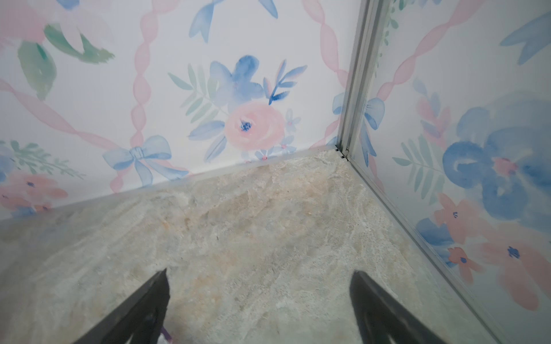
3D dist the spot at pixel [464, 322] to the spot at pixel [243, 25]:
510 millimeters.
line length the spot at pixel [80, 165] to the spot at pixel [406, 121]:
669 millimeters.
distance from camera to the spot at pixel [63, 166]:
423 millimeters.
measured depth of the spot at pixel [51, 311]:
296 millimeters.
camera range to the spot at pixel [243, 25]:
340 millimeters.
